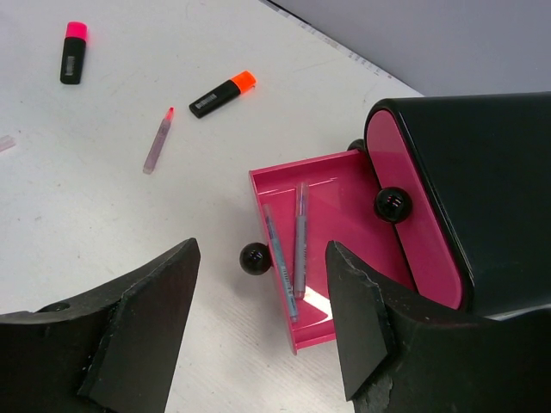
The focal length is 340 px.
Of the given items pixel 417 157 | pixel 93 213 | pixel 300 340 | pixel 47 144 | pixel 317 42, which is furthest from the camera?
pixel 317 42

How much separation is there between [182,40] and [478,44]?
1.423 ft

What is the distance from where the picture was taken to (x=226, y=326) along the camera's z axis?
357 mm

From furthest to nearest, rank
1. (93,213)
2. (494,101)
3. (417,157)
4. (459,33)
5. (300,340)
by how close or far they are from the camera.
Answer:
(459,33)
(93,213)
(494,101)
(300,340)
(417,157)

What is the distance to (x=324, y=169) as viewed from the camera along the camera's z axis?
0.36 m

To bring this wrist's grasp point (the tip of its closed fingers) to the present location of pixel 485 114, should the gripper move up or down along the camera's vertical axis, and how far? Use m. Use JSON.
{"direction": "up", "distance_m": 0.101}

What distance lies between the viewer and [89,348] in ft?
0.21

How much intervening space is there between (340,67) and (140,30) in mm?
319

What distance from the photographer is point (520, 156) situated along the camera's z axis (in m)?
0.27

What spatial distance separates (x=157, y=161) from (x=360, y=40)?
39.7 centimetres

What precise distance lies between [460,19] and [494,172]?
1.031ft

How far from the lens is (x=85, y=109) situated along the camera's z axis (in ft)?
1.45

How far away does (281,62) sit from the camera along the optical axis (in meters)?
0.53

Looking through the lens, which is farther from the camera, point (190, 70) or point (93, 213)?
point (190, 70)

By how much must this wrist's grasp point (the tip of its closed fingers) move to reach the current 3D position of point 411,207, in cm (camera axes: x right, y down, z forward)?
(11.3, -2.0, 11.6)

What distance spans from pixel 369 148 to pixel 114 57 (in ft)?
1.31

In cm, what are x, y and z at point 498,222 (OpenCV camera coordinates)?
(16.3, 0.8, 24.3)

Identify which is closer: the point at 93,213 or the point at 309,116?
the point at 93,213

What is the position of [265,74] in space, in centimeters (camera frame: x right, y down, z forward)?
(-1.6, -21.1, 51.7)

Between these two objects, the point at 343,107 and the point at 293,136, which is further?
the point at 343,107

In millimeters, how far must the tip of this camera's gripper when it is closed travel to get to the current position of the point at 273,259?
142

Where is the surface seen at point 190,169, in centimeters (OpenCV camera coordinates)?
(-10.8, -5.4, 42.8)

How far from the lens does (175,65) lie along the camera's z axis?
1.628ft

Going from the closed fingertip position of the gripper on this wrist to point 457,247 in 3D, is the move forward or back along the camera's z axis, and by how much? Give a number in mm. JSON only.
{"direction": "forward", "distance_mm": 81}

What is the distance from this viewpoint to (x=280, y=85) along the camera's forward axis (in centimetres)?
51.1

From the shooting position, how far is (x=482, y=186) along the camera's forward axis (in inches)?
10.05

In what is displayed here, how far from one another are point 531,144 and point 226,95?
1.171ft
